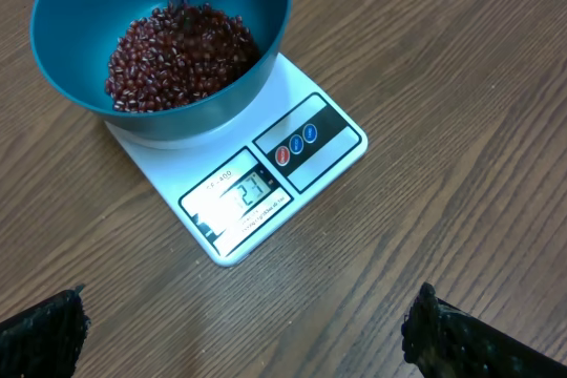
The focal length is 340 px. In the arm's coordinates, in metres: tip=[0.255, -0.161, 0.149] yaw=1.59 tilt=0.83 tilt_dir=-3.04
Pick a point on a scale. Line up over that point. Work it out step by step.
Scale: pixel (272, 172)
Spot straight below the gripper: (269, 317)
Error right in the picture ~ 0.005 m
Error up in the picture ~ 0.103 m
Picture right, in the arm's axes = (cos(yaw), sin(yaw)) = (cos(1.59), sin(1.59)) = (-0.019, 1.000)
Picture up, in the arm's axes = (-sin(yaw), cos(yaw)) = (-1.000, -0.019)
Move = error right * picture right + error up * picture up = 0.005 * (-0.019, 1.000) + 0.103 * (-1.000, -0.019) = (-0.103, 0.003) m
New position = tip + move = (0.255, -0.161) + (-0.103, 0.003) = (0.152, -0.158) m
Distance to move = sqrt((-0.103)**2 + 0.003**2) = 0.103 m
Lined up before moving (within 0.02 m)? 0.103 >= 0.02, so no
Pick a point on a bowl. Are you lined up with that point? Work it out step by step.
Bowl: pixel (72, 72)
Spot straight below the gripper: (269, 317)
Error right in the picture ~ -0.130 m
Error up in the picture ~ 0.156 m
Picture right, in the arm's axes = (cos(yaw), sin(yaw)) = (cos(1.59), sin(1.59)) = (-0.019, 1.000)
Picture up, in the arm's axes = (-sin(yaw), cos(yaw)) = (-1.000, -0.019)
Move = error right * picture right + error up * picture up = -0.130 * (-0.019, 1.000) + 0.156 * (-1.000, -0.019) = (-0.154, -0.133) m
New position = tip + move = (0.255, -0.161) + (-0.154, -0.133) = (0.101, -0.294) m
Distance to move = sqrt((-0.154)**2 + (-0.133)**2) = 0.203 m
Lined up (within 0.02 m)? 0.203 >= 0.02, so no
